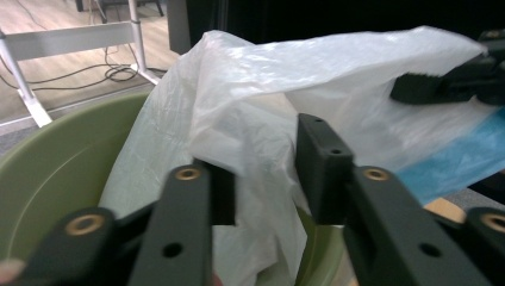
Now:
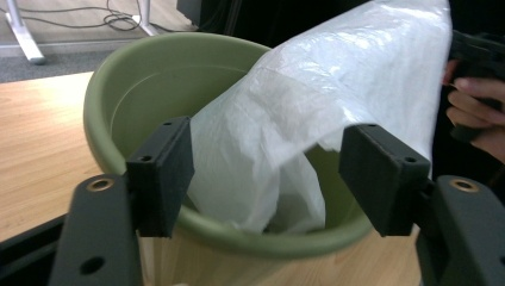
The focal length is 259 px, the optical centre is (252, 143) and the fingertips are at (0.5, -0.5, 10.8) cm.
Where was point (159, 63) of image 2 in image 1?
[90, 137]
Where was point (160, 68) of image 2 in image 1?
[90, 141]
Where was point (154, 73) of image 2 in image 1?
[83, 148]
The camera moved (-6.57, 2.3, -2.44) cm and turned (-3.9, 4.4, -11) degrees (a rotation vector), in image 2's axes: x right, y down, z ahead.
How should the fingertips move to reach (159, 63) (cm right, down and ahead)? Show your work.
In image 1: (90, 137)
Lens distortion: small
With the camera's turn undone = (90, 137) rotated by (3.9, -4.4, 11) degrees = (66, 84)
Parallax in x = 66 - 159 = -93 px
Pixels from centre = 66 - 252 = -186 px
Depth = (focal length * move right - pixels from centre * move ahead) / parallax = (259 * (-6.57) - (-186) * (-2.44)) / (-93) = (-1701.63 - 453.84) / (-93) = -2155.47 / (-93) = 23.2 cm
Right of the camera = (x - centre x) * depth / focal length = (159 - 252) * 23.2 / 259 = -8.3 cm
Down from the camera = (y - centre y) * depth / focal length = (63 - 143) * 23.2 / 259 = -7.2 cm
From the fingertips = (right, down, depth) - fingertips = (-8.3, -7.2, 23.2) - (0.5, -0.5, 10.8) = (-8.8, -6.7, 12.4) cm
Between the fingers? no
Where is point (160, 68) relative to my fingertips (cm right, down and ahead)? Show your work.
In image 1: (90, 141)
Lens distortion: small
With the camera's turn undone = (90, 141) rotated by (3.9, -4.4, 11) degrees = (65, 88)
Parallax in x = 65 - 160 = -95 px
Pixels from centre = 65 - 252 = -187 px
Depth = (focal length * move right - pixels from centre * move ahead) / parallax = (259 * (-6.57) - (-187) * (-2.44)) / (-95) = (-1701.63 - 456.28) / (-95) = -2157.91 / (-95) = 22.7 cm
Right of the camera = (x - centre x) * depth / focal length = (160 - 252) * 22.7 / 259 = -8.1 cm
Down from the camera = (y - centre y) * depth / focal length = (68 - 143) * 22.7 / 259 = -6.6 cm
From the fingertips = (right, down, depth) - fingertips = (-8.1, -6.6, 22.7) - (0.5, -0.5, 10.8) = (-8.6, -6.1, 11.9) cm
Between the fingers? no
